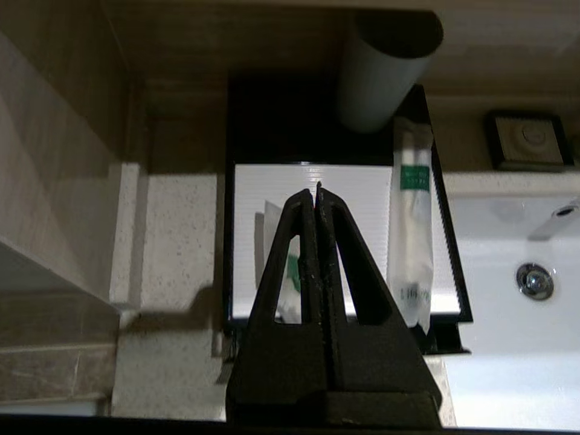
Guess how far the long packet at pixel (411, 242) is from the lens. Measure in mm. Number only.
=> 353
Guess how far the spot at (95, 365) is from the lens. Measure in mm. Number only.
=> 580
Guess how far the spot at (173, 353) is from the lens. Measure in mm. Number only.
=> 363
